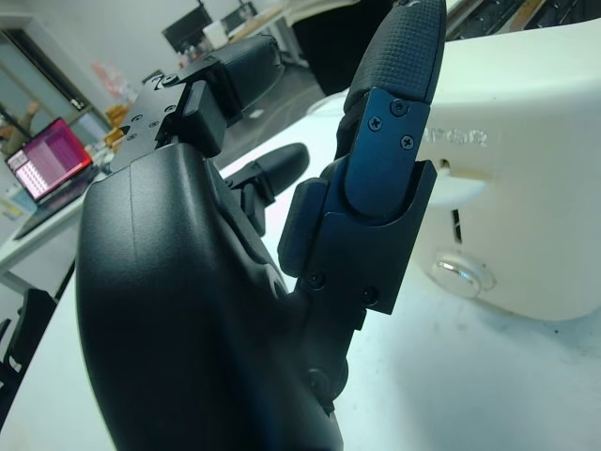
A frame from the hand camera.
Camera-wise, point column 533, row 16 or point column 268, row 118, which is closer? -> Point column 533, row 16.
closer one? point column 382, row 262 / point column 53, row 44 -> Point column 382, row 262.
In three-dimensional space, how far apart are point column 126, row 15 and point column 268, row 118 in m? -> 1.65 metres.
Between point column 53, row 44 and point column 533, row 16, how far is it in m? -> 3.88 metres.
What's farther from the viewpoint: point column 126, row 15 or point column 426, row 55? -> Point column 126, row 15.
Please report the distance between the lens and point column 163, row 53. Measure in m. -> 2.71 metres.
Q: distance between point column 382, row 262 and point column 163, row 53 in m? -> 3.35 metres.
